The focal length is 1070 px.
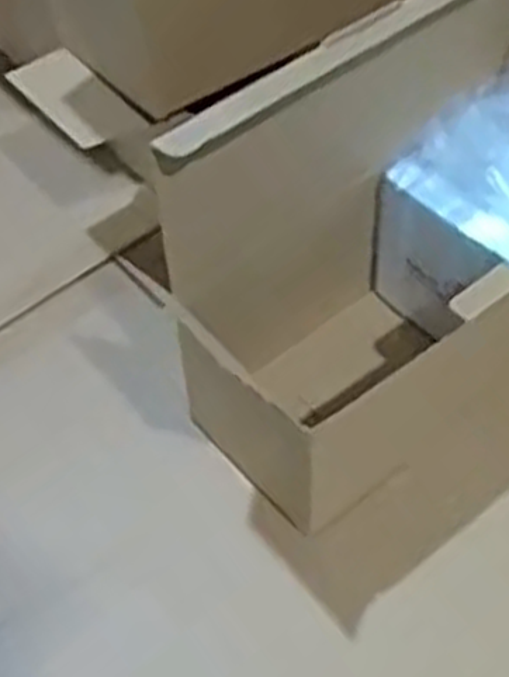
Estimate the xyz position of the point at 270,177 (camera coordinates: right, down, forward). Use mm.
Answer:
(7, -69, 455)

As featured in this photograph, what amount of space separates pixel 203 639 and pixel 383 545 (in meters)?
0.096

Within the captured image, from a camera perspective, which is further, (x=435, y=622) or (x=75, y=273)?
(x=75, y=273)

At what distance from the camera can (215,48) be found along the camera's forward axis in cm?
55.2

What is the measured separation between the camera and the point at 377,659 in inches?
18.14

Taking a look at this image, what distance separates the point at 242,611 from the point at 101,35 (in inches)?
11.17

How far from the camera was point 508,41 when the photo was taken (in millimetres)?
514

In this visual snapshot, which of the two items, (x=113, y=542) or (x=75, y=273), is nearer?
(x=113, y=542)

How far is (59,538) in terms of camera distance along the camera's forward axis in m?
0.515

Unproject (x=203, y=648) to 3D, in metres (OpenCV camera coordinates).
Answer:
(-0.022, 0.137, 0.478)

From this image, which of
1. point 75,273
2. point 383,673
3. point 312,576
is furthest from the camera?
point 75,273

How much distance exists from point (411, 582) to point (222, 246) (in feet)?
0.569

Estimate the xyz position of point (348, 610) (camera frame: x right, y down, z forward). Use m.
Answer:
(0.044, 0.127, 0.501)

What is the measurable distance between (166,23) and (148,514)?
23.9 cm

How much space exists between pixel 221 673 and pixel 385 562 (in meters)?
0.095

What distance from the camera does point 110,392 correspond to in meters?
0.554

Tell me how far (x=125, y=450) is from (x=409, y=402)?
0.143m

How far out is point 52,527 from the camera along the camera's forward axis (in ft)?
1.702

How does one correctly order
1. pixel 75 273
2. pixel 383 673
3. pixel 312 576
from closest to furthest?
pixel 383 673 < pixel 312 576 < pixel 75 273

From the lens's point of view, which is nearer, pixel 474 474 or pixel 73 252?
pixel 474 474

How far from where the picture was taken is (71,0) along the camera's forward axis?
518 millimetres

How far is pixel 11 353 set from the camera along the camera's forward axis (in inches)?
22.77

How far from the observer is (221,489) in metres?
0.523
